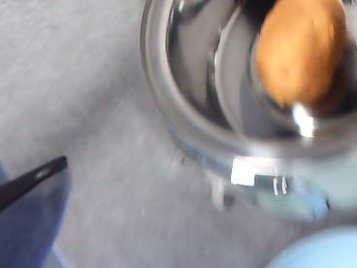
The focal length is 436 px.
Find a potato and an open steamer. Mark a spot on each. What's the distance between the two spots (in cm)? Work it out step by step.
Potato: at (300, 43), depth ≈ 30.4 cm
Open steamer: at (199, 134), depth ≈ 27.4 cm
Difference in the image plane ≈ 9.1 cm
Depth difference = 30.4 − 27.4 = 3.0 cm
Distance = √(difference in the image plane² + depth difference²) = √(9.1² + 3.0²) = 9.6 cm
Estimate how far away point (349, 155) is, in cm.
22.8
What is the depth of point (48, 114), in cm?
53.0
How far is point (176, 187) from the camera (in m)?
0.417
